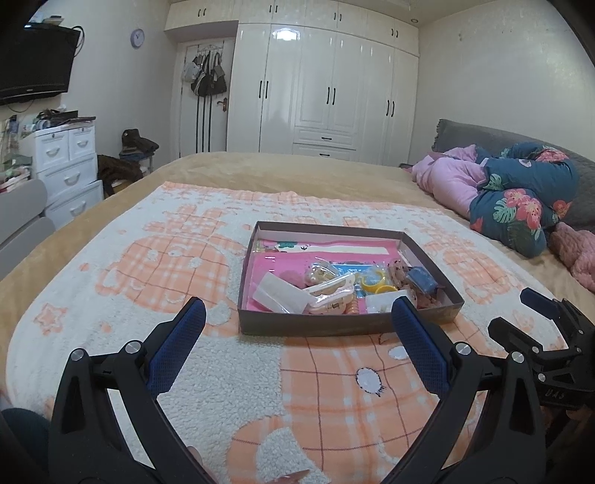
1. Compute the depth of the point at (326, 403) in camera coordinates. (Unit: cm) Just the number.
16.5
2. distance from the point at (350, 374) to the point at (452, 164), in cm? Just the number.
103.5
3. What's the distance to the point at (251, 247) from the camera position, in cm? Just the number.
34.7
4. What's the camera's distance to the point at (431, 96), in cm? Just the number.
204.8
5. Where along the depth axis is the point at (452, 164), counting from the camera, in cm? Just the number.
84.1
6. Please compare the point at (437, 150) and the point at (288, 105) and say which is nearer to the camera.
point at (437, 150)
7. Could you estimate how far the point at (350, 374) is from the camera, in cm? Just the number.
19.4
